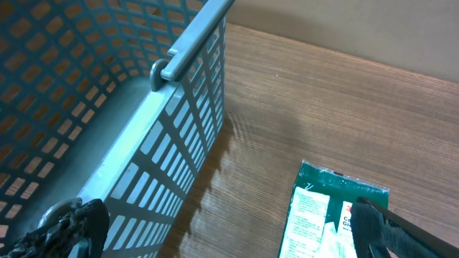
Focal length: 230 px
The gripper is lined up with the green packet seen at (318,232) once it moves 0.126m right and 0.206m down.
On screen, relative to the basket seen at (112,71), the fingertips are lower.
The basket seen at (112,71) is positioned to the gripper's left.
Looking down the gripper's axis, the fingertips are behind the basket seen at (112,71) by 0.375m.
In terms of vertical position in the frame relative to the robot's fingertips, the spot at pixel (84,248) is further down.
